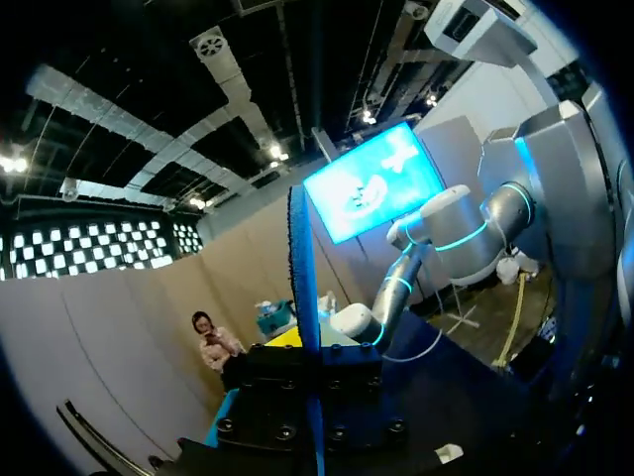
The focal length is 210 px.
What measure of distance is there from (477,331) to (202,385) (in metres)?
2.67

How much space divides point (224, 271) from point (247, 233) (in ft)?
2.05

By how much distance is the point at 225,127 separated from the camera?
4251mm

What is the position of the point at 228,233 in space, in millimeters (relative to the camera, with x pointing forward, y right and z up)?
(2541, -1121, 121)

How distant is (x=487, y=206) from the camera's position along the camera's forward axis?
0.31 metres

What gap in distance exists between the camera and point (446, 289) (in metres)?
2.09

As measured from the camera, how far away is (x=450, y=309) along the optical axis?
1775 millimetres

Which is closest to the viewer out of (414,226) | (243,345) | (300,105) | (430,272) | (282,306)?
(414,226)

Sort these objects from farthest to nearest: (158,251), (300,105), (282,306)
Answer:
(158,251) → (300,105) → (282,306)

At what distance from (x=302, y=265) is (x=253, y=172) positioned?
7420 mm

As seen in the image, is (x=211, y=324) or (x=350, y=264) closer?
(x=211, y=324)

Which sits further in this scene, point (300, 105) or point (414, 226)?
point (300, 105)

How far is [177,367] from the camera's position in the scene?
55.70 inches

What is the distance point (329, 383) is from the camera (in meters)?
0.07

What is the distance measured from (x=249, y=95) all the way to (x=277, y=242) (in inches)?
136.73

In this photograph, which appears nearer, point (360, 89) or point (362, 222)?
point (362, 222)

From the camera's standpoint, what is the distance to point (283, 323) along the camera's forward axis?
6.169 ft

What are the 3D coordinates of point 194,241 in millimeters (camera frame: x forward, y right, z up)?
(7125, -4641, 58)

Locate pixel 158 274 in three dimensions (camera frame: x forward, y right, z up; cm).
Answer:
(201.2, -190.0, -37.9)

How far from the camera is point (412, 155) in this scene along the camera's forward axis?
4.475 feet

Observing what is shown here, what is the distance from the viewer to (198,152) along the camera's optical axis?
4460 mm

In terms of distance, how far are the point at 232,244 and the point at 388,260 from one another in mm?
1903

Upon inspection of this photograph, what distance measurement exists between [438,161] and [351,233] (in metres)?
1.36
